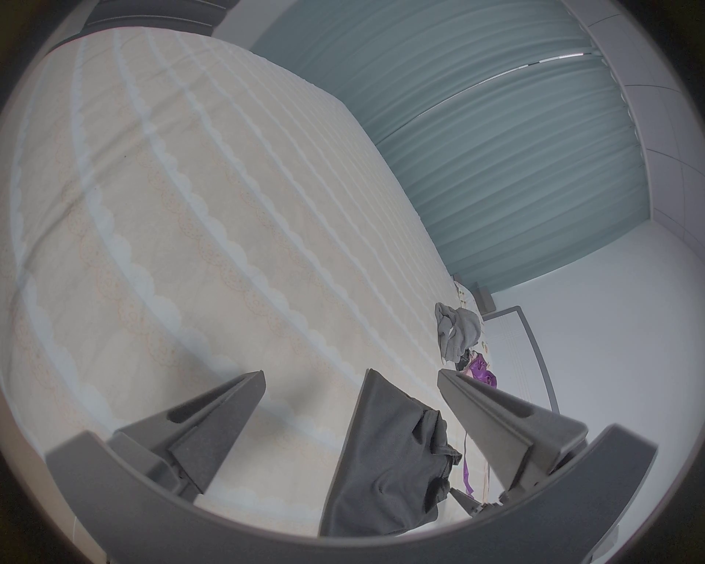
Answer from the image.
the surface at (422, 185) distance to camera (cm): 132.6
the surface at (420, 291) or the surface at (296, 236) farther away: surface at (420, 291)
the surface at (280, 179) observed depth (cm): 23.2
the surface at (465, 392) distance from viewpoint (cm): 6.5
